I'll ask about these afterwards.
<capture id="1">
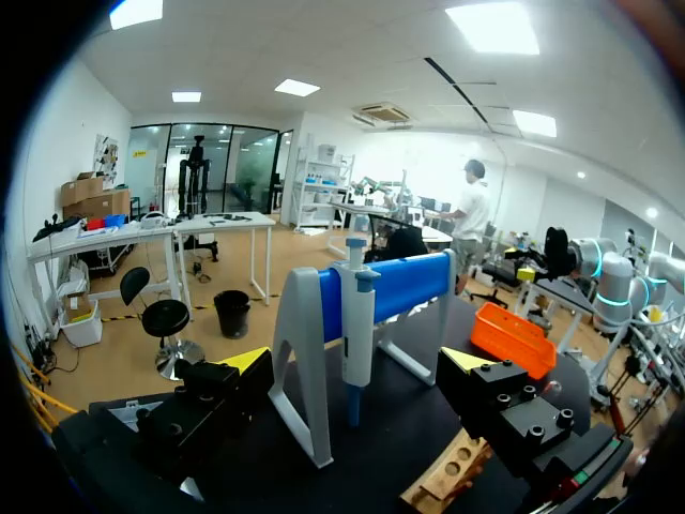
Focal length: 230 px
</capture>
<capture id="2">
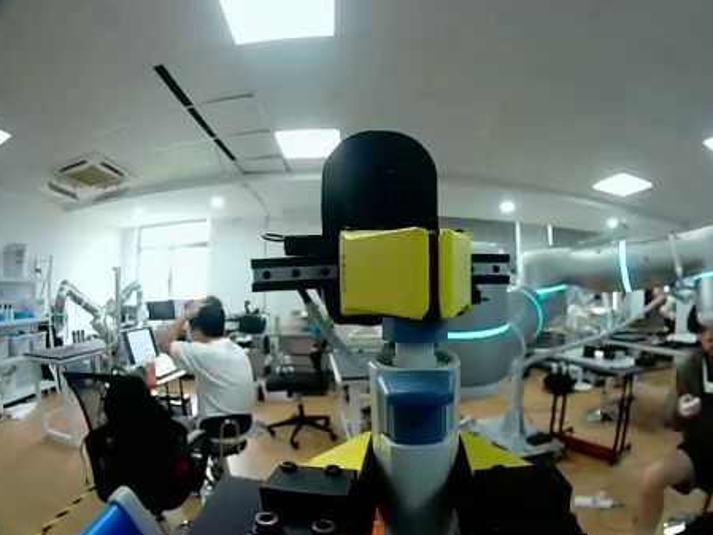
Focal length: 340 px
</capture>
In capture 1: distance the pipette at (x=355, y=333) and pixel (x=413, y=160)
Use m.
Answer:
About 6.09 metres.
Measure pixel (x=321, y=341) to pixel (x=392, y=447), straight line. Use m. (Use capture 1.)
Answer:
Looks like 0.25 metres.
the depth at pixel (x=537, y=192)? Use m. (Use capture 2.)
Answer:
That's 3.89 metres.
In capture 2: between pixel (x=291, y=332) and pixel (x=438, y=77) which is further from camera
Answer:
Pixel (x=291, y=332) is the farther one.
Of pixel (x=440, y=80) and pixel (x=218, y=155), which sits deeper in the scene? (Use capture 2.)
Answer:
Pixel (x=218, y=155) is deeper.
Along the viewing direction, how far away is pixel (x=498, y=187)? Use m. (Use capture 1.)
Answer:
It's 4.23 metres away.
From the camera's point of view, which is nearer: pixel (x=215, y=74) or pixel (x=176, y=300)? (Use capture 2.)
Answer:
Closer: pixel (x=215, y=74)
